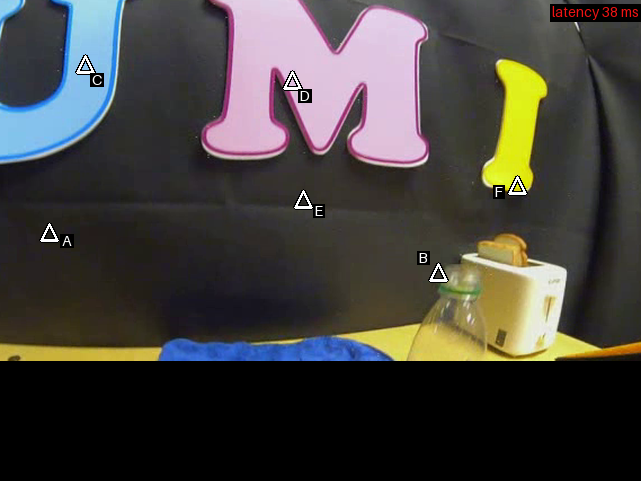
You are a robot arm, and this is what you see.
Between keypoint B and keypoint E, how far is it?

approx. 0.298 meters

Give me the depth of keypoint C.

approx. 0.349 meters

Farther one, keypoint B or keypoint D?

keypoint B

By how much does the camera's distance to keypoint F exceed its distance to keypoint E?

approx. 0.135 meters

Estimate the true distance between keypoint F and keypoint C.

approx. 0.721 meters

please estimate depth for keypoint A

approx. 0.358 meters

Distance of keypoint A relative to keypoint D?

approx. 0.393 meters

